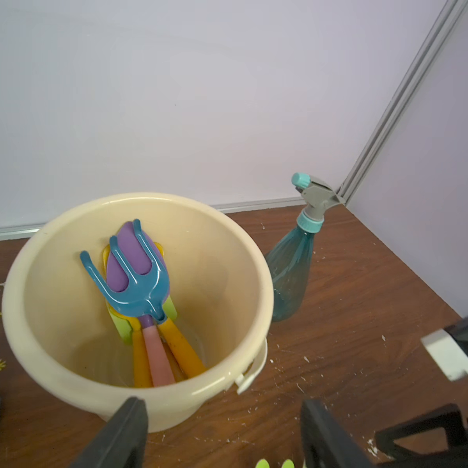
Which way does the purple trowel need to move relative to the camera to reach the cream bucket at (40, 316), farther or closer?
closer
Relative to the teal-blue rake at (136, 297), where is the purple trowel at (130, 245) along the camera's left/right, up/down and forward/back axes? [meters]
0.008 left, 0.053 up, 0.005 forward
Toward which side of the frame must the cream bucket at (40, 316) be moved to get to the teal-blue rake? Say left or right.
right
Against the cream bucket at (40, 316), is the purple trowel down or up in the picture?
up
